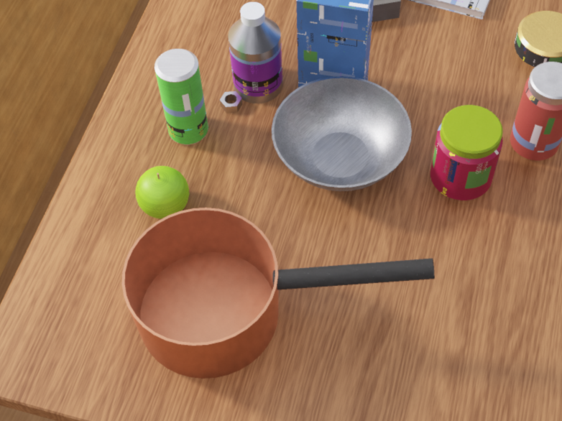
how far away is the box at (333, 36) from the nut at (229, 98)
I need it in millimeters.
180 mm

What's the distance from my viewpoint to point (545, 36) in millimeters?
1258 mm

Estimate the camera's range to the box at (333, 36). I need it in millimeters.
1155 mm

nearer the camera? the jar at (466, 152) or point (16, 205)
The jar at (466, 152)

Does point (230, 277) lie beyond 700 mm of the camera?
Yes

